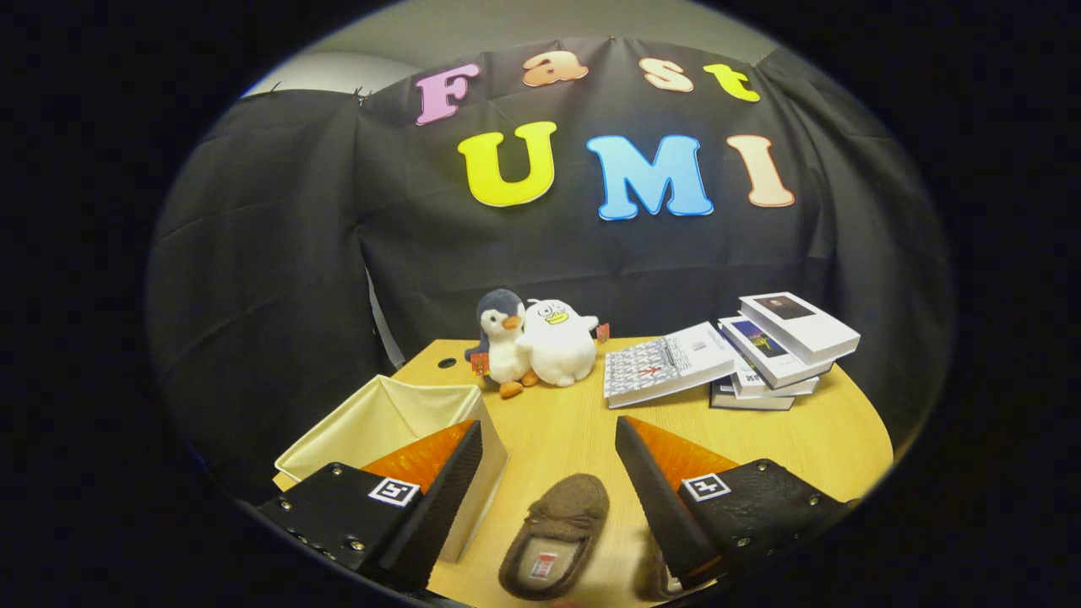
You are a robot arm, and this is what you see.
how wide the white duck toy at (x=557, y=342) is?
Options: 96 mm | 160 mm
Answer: 160 mm
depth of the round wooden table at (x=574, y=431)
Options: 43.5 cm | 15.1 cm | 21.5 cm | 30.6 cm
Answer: 43.5 cm
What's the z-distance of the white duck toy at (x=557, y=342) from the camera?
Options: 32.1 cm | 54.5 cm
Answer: 54.5 cm
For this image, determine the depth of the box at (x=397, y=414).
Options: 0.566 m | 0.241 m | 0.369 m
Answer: 0.369 m
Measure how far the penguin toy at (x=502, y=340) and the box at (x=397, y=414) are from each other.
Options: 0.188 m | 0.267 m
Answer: 0.267 m
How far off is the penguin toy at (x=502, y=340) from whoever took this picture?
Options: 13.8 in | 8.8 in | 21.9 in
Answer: 21.9 in
